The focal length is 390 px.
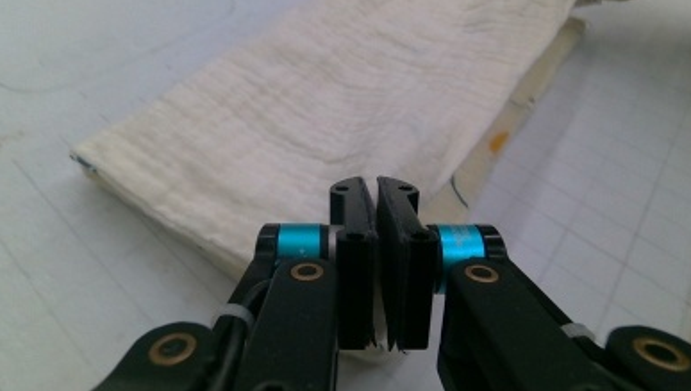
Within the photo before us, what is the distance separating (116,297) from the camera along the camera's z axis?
129mm

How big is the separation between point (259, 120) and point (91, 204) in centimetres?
8.0

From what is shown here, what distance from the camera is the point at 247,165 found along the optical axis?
0.553 ft

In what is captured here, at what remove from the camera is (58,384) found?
0.366 ft

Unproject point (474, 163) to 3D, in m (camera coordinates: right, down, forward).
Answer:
(0.061, -0.015, 0.187)

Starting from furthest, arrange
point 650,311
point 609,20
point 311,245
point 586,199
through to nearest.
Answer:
point 609,20, point 586,199, point 650,311, point 311,245

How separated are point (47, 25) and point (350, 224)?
9.63 inches

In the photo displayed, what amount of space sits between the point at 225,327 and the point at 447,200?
12.8 cm

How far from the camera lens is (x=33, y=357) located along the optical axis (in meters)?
0.115

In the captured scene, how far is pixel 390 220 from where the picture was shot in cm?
9.0

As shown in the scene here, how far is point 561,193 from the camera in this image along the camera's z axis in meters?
0.183

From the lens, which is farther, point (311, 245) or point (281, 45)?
point (281, 45)

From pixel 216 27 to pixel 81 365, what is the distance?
198 mm

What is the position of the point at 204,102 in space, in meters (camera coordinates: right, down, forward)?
(-0.070, -0.046, 0.189)

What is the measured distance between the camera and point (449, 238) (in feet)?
0.272

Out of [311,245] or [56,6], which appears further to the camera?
[56,6]

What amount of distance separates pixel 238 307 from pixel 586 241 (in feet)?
0.513

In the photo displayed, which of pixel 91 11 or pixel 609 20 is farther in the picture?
pixel 609 20

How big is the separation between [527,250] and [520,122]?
83 millimetres

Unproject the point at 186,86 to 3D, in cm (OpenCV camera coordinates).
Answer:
(-8.2, -5.6, 19.5)

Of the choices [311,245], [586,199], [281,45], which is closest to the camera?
[311,245]

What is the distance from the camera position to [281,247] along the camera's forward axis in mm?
84

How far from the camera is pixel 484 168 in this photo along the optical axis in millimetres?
186
